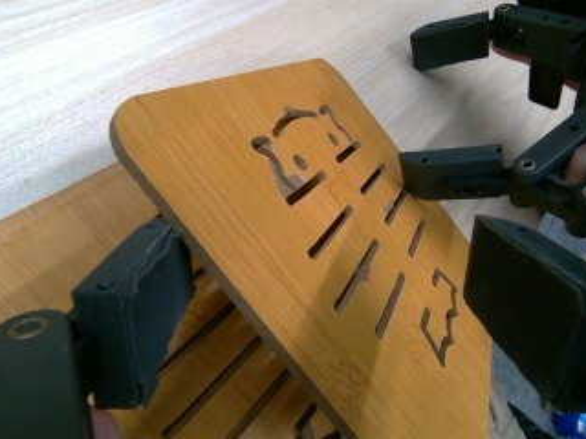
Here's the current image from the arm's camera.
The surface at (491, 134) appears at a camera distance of 251 mm.
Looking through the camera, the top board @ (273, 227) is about 98 mm away.
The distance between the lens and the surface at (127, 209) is 129 mm.
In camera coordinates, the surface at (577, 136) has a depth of 142 mm.
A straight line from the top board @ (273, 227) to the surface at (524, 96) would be 271 mm long.
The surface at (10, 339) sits 61 mm from the camera.
